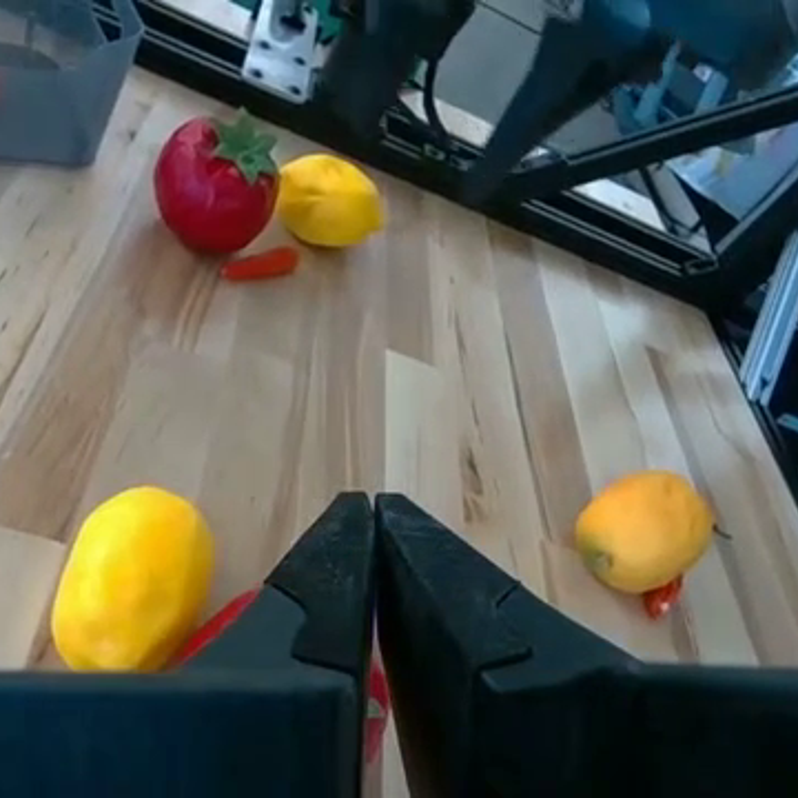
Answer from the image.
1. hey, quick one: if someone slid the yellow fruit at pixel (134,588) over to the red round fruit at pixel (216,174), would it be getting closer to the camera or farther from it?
farther
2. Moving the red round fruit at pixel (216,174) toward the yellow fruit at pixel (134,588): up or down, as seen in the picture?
down
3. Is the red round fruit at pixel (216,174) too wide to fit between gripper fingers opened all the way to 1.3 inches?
yes
